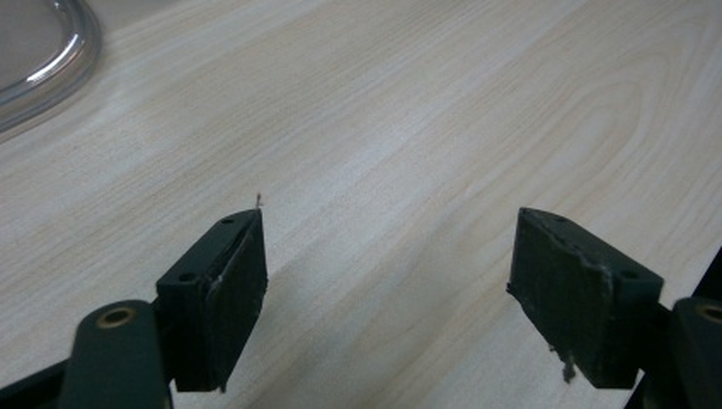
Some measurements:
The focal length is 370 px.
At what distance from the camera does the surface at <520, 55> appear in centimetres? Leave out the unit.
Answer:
17.2
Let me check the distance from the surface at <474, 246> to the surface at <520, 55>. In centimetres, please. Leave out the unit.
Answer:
10.1
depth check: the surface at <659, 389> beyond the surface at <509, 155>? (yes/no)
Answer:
No
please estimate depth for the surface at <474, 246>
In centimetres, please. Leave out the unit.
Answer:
12.9
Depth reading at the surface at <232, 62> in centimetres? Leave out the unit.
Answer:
15.3
